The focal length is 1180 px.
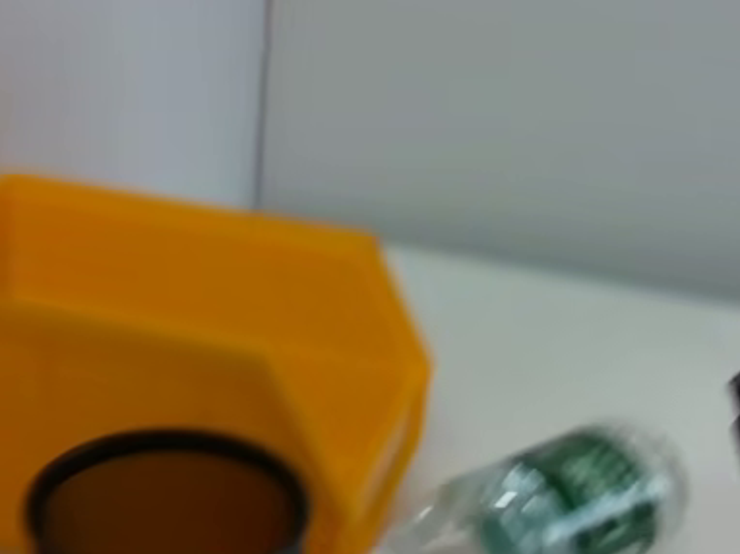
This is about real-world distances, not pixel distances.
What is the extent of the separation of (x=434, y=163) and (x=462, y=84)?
65mm

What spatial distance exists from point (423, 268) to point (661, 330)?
0.560 feet

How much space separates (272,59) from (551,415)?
0.387 meters

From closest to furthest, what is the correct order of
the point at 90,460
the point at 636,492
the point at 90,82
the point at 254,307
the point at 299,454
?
the point at 90,460 → the point at 299,454 → the point at 636,492 → the point at 254,307 → the point at 90,82

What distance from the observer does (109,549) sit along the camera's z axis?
37.9 centimetres

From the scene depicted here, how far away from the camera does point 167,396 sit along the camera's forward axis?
0.426m

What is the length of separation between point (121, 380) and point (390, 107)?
494 mm

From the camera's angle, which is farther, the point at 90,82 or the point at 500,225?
the point at 500,225

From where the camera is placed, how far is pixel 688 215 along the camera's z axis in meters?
0.861

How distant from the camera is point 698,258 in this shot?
2.855ft

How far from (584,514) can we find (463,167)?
466mm

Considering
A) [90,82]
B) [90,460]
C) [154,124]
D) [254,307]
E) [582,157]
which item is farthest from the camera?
[582,157]

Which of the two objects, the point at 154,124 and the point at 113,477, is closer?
the point at 113,477

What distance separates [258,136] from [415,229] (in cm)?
14.1

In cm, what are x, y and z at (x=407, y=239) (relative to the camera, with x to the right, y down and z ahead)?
(2.9, -3.0, 91.9)

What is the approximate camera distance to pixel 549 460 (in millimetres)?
468

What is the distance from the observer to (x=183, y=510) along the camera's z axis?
38.7 cm

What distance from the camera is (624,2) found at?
2.681 ft

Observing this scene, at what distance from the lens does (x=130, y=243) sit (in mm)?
556

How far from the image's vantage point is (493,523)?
1.434ft

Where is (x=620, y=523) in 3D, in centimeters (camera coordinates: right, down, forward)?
(9.9, 9.7, 46.6)

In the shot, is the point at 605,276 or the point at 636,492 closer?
the point at 636,492

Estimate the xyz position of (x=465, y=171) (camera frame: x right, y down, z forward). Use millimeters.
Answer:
(72, -80, 887)
